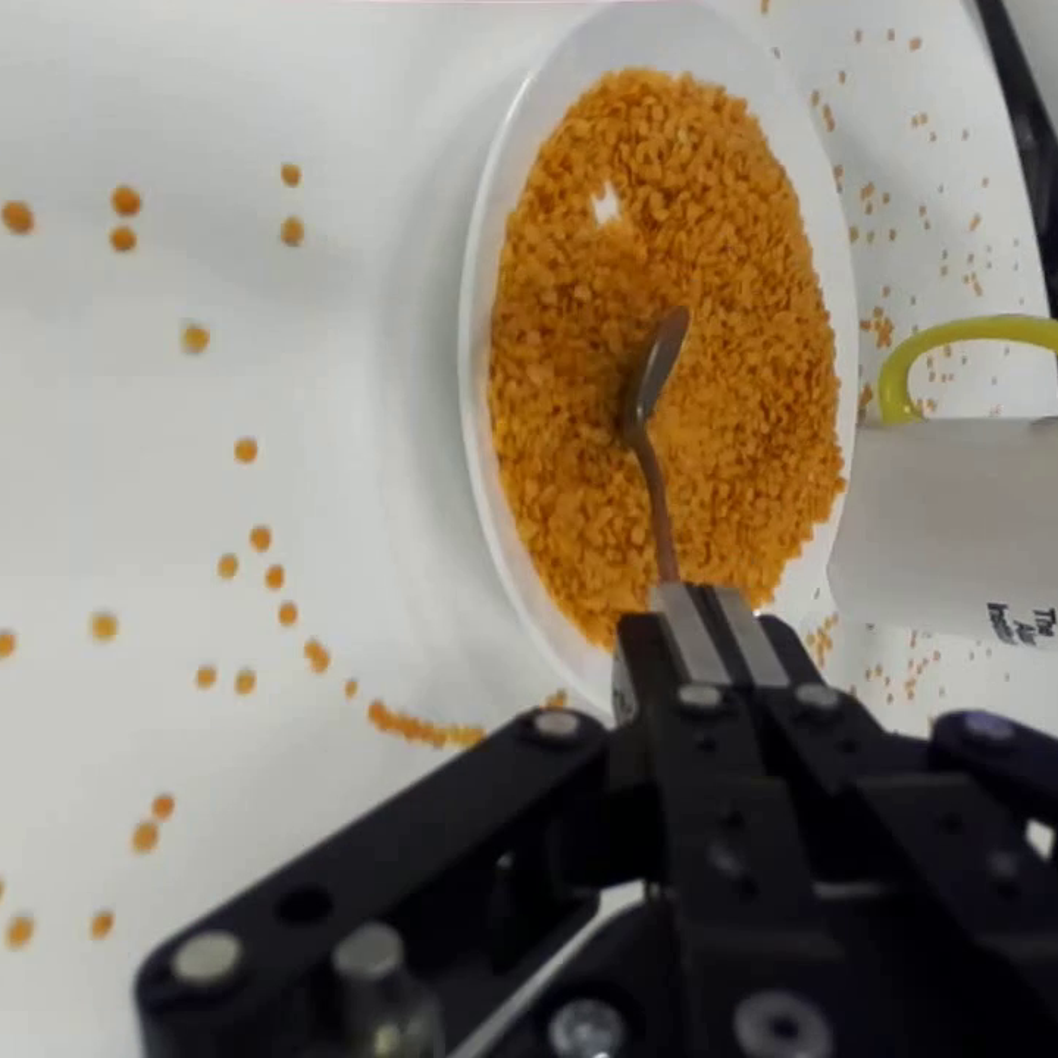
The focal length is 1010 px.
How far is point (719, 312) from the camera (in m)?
0.279
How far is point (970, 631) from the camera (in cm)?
34.5
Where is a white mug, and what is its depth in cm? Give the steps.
Location: (1008, 538)
Edges: (992, 639), (1044, 320)
Size in the image = √((1044 − 992)² + (639 − 320)²) = 323 px
Real size ≈ 10.5 cm
Distance from the camera = focal length × real size / size in the image = 1010 × 10.5 / 323 = 32.8 cm
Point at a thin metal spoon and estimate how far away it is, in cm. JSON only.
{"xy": [656, 369], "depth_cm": 25.0}
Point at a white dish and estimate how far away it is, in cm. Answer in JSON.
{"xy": [701, 41], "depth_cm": 25.8}
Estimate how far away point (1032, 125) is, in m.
0.552
